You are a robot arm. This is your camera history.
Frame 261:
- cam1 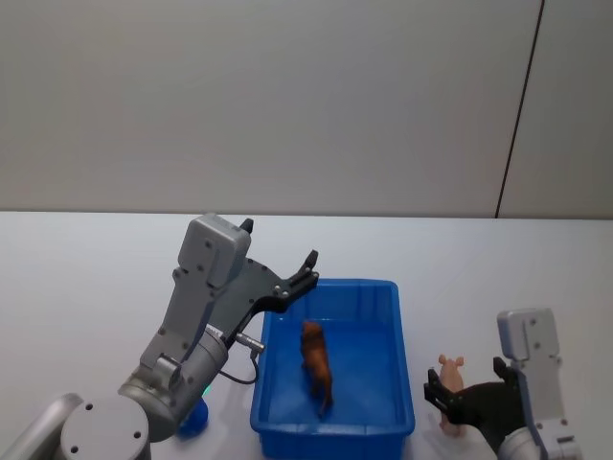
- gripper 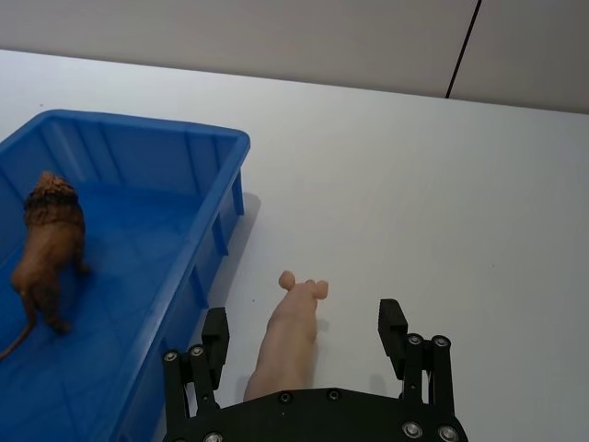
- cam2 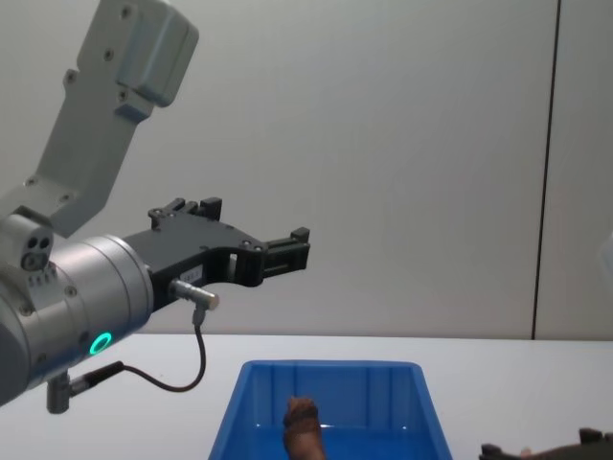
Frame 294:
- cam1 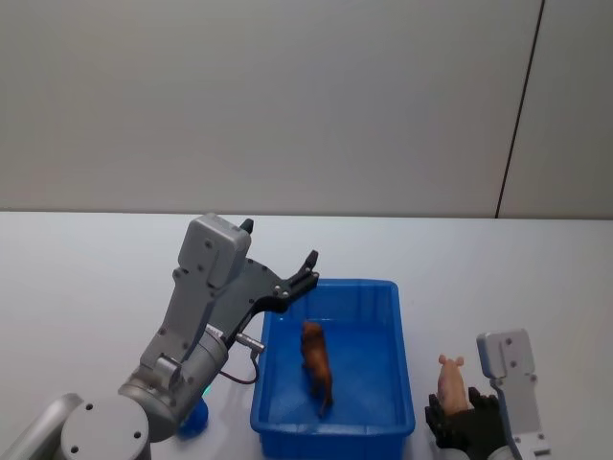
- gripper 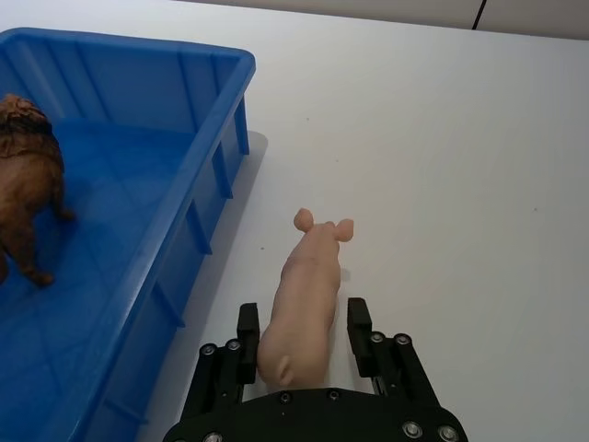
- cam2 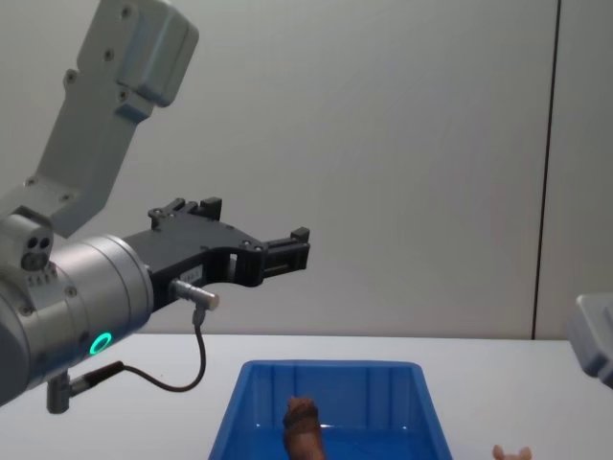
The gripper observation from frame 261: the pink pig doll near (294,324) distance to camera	7.9 in.
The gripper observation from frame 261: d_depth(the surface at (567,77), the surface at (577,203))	4.0 in.
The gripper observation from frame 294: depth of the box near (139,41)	9.8 in.
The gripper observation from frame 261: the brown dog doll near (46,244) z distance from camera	9.0 in.
